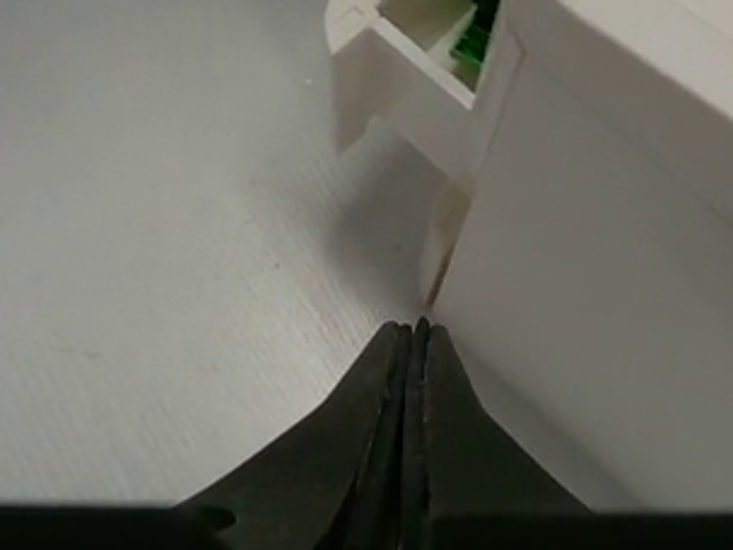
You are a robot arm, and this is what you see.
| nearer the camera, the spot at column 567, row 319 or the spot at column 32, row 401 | The spot at column 567, row 319. |
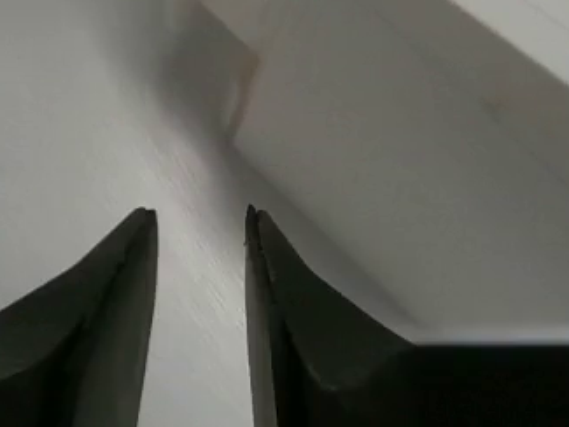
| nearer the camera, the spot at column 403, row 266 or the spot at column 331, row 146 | The spot at column 331, row 146. |
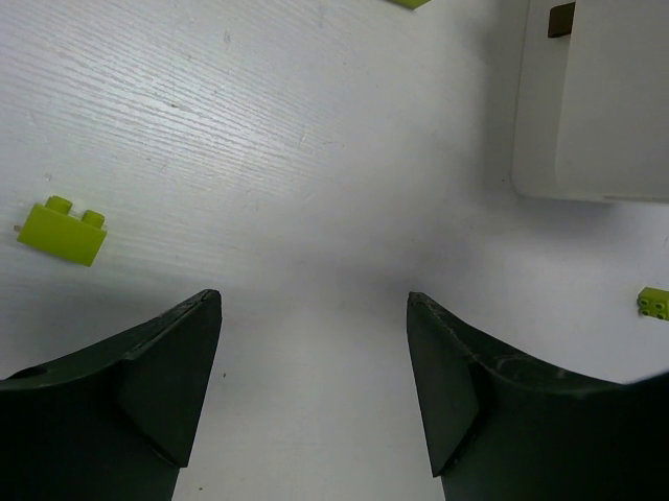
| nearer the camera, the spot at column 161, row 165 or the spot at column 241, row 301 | The spot at column 161, row 165. |
